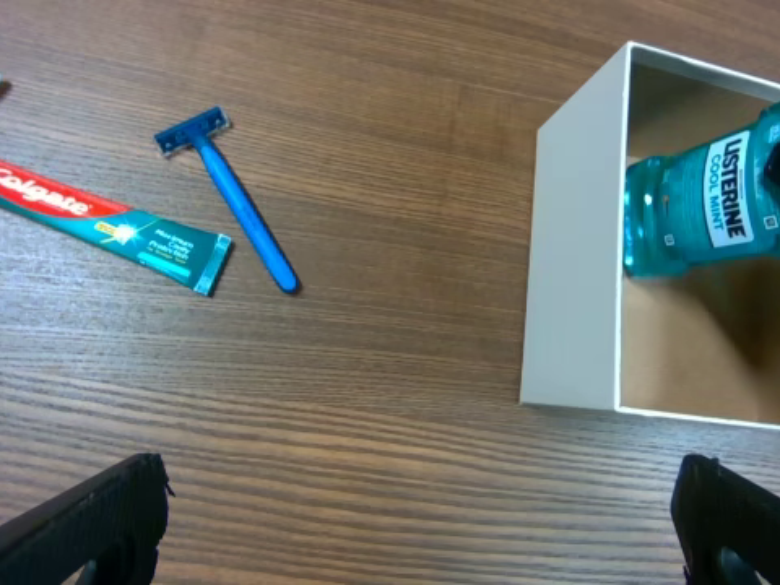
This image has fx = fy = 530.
The lateral and vertical move bringing the gripper in line with the blue razor near (189, 135) is 5.2 inches left and 0.9 inches up.
The lateral shift required before the jaws line up with the Listerine bottle near (709, 213) is 5.8 inches right.
The side offset from the fingertips to the toothpaste tube near (168, 246) works out to 5.3 inches left.
